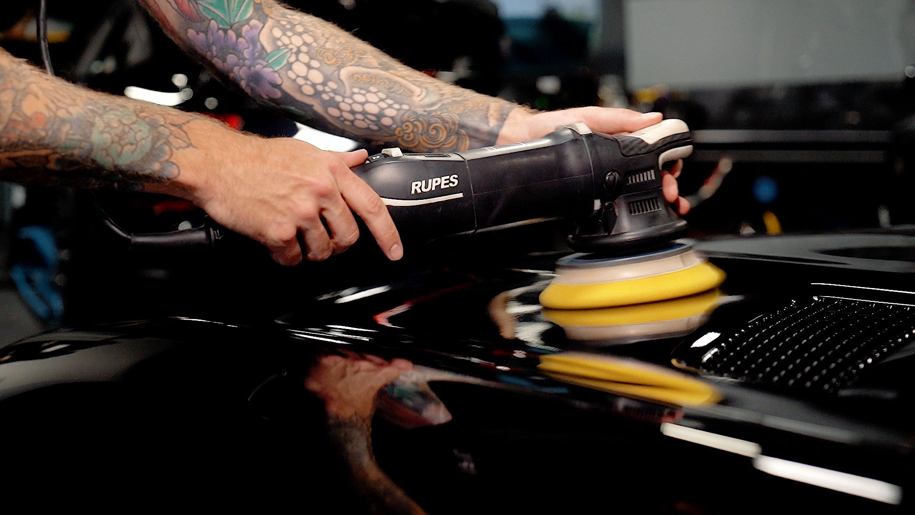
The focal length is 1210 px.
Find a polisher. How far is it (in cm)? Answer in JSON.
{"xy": [548, 192], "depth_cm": 104.4}
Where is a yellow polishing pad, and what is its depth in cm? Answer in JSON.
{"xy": [631, 290], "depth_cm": 100.8}
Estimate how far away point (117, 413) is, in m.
0.929
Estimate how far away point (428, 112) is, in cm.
142.2
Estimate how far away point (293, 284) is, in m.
1.272
